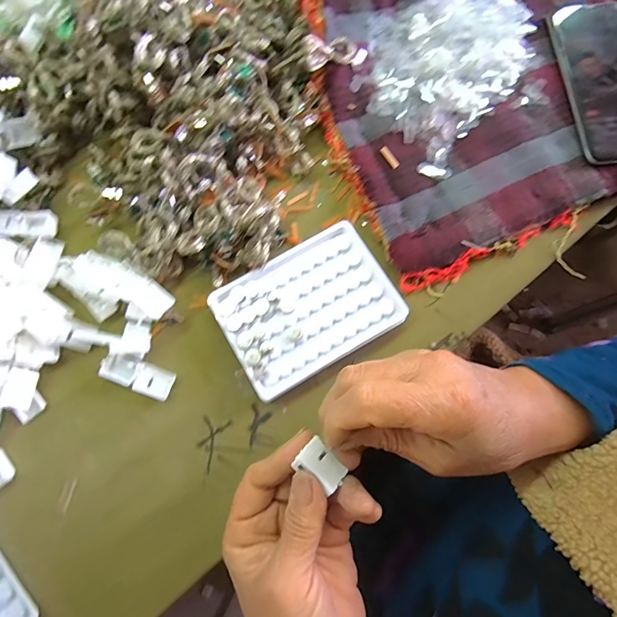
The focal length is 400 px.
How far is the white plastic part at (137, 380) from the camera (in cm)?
30.8
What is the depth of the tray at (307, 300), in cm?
31.5
